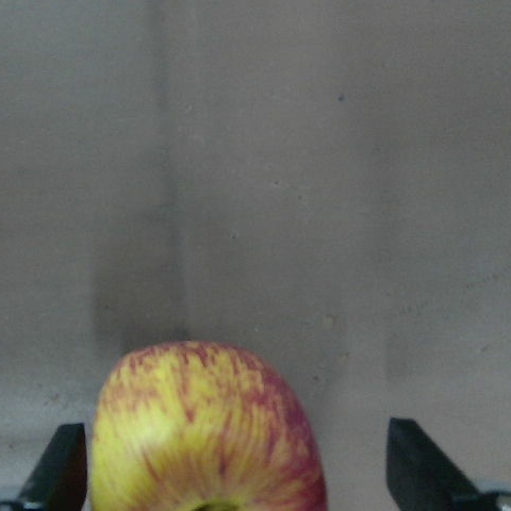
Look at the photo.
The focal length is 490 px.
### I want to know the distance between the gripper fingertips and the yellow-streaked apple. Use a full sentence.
The gap from the gripper tips to the yellow-streaked apple is around 61 millimeters.

